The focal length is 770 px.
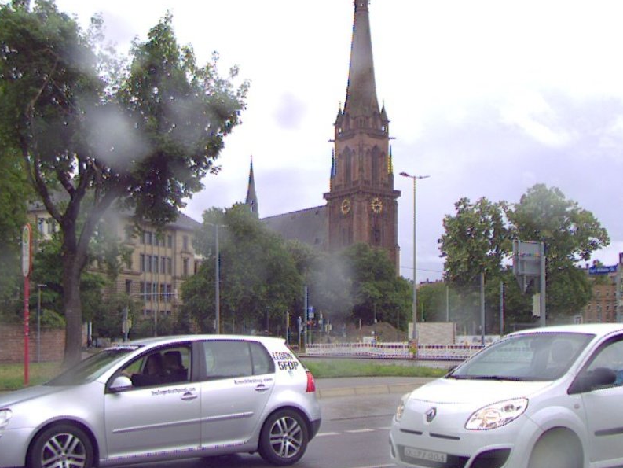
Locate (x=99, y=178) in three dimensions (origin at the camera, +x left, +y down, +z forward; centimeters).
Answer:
(609, -156, 2183)

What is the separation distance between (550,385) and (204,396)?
11.1 ft

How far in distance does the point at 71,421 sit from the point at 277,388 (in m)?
2.42

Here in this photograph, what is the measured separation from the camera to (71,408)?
728cm

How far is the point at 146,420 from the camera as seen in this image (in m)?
7.64

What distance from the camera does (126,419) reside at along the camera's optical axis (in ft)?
24.7

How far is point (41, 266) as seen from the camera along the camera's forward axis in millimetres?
60264

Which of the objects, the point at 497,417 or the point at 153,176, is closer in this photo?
the point at 497,417

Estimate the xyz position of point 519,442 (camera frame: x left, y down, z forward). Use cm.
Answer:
(-184, 178, 699)

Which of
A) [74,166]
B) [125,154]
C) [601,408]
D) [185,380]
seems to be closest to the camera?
[601,408]

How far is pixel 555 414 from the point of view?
6957 millimetres

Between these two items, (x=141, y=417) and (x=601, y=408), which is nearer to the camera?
(x=601, y=408)

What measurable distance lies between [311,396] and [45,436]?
3108mm

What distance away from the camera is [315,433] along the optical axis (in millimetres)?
8824

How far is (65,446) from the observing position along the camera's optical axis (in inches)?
282

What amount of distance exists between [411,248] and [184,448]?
48.1 meters

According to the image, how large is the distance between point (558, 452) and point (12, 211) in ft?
117

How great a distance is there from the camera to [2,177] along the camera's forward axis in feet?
111

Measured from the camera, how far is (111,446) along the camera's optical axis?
7390 mm

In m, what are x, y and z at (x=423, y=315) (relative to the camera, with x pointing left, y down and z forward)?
(-9.32, 6.73, 67.17)

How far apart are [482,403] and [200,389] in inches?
112

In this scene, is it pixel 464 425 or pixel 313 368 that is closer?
pixel 464 425

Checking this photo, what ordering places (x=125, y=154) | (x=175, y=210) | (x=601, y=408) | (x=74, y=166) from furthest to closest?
(x=175, y=210)
(x=74, y=166)
(x=125, y=154)
(x=601, y=408)
